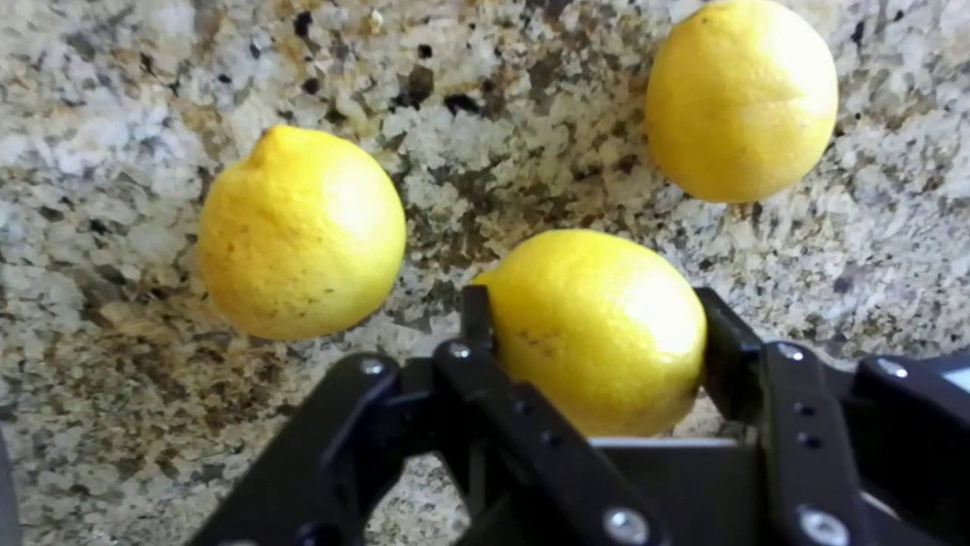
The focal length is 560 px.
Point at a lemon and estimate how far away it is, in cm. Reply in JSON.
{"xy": [598, 334], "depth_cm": 13.7}
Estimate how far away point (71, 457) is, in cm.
24.0
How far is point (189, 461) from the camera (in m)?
0.249
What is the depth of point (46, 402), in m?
0.227
